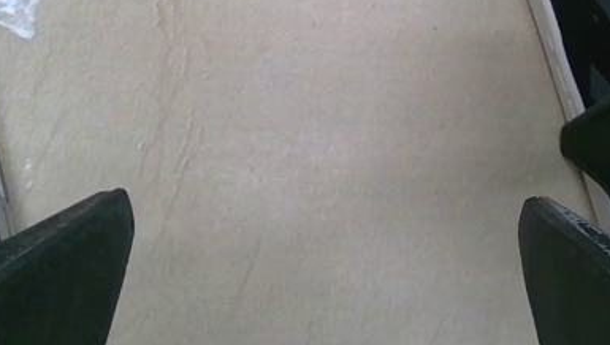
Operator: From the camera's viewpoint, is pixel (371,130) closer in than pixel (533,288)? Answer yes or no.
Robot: No.
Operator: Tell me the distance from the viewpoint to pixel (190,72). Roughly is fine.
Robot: Approximately 24 centimeters.
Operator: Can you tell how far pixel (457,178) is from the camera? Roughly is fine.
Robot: Approximately 26 centimeters.
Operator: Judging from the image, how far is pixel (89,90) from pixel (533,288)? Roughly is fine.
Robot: Approximately 16 centimeters.
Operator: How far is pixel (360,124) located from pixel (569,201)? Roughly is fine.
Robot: Approximately 9 centimeters.
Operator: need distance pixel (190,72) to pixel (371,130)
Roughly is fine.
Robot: Approximately 7 centimeters.
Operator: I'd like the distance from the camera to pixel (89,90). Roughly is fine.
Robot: Approximately 23 centimeters.
